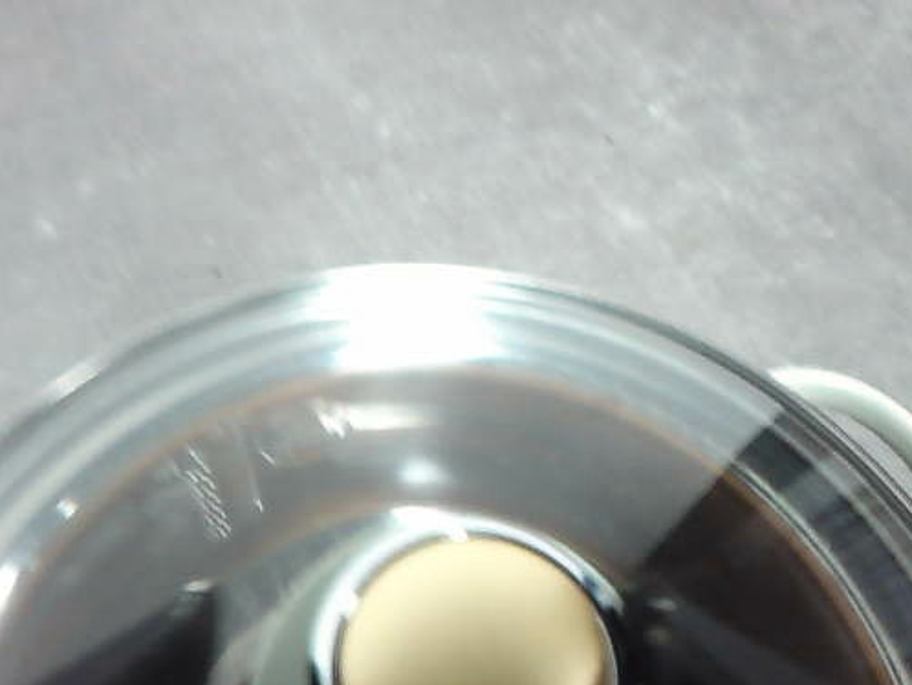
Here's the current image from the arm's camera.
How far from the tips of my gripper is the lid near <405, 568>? About 1.3 cm straight-line.
